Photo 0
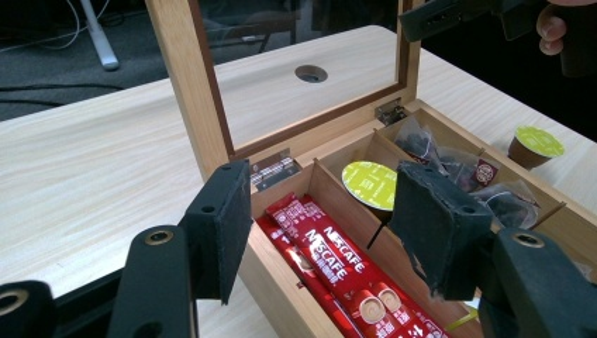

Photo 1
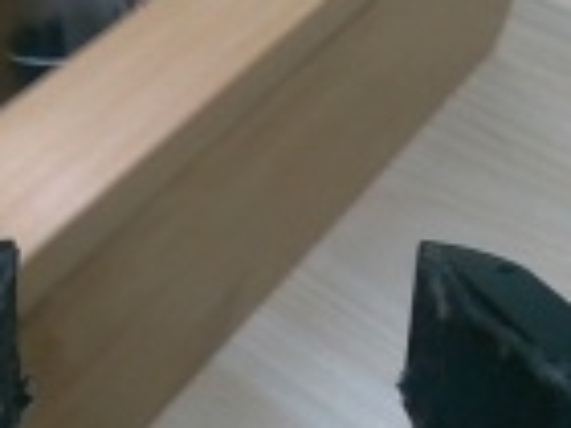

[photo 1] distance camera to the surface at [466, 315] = 3 inches
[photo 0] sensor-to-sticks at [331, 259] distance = 8 inches
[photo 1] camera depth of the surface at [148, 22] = 6 inches
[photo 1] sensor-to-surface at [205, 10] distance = 6 inches
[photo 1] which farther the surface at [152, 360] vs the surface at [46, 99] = The surface at [152, 360]
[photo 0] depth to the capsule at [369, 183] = 9 inches
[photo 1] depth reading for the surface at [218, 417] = 8 inches
